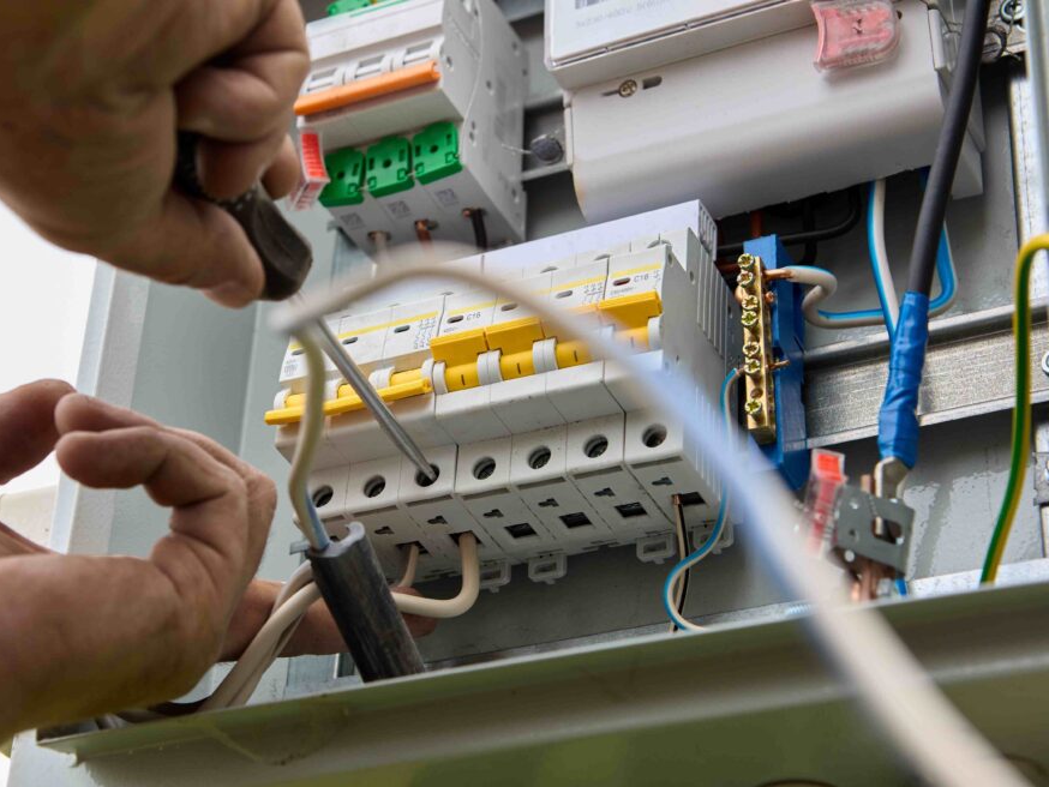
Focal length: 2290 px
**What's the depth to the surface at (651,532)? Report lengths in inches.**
30.7 inches.

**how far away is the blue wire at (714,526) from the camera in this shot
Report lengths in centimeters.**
76.8 centimeters.

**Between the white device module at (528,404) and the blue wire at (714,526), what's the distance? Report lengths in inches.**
3.0 inches.

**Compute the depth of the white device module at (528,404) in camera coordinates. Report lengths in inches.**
29.8 inches.

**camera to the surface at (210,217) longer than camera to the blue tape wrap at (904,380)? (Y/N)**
N.

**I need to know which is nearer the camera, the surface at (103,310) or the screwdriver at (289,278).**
The screwdriver at (289,278).

